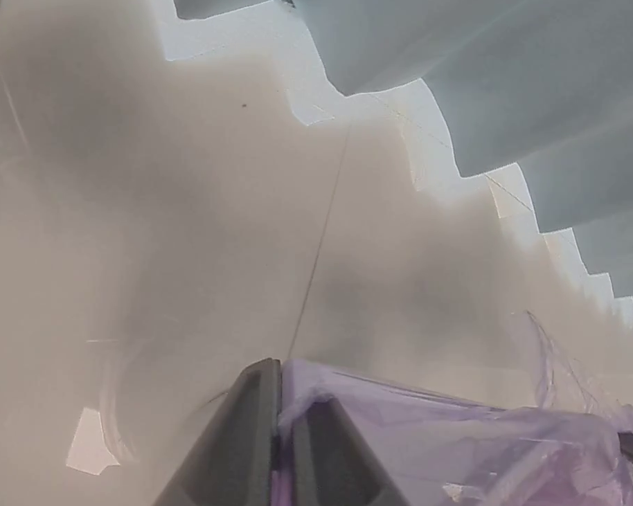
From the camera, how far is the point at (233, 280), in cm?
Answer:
30.2 cm
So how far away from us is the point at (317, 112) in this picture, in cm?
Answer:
37.3 cm
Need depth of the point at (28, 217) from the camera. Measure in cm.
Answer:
21.9 cm
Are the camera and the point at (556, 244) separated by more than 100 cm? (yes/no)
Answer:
No
